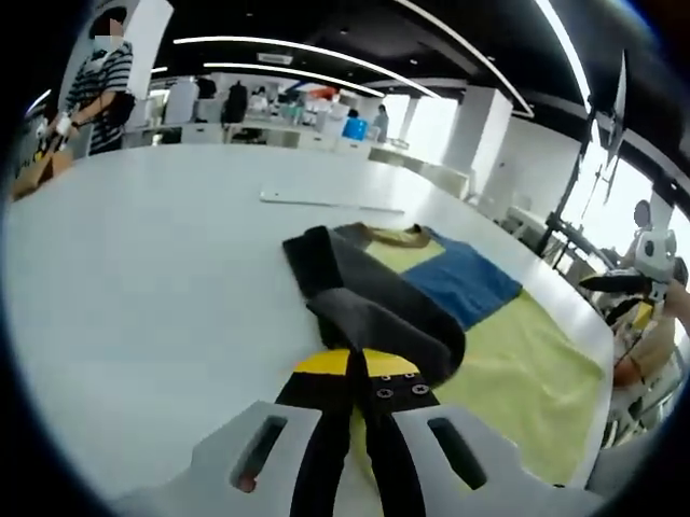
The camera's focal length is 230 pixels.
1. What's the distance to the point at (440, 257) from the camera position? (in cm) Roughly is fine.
32
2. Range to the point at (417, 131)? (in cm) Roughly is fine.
493
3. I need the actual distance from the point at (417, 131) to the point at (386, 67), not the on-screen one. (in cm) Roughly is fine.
182
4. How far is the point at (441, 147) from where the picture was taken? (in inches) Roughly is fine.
173
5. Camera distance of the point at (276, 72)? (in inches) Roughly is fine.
167
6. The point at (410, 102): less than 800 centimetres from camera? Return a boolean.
True
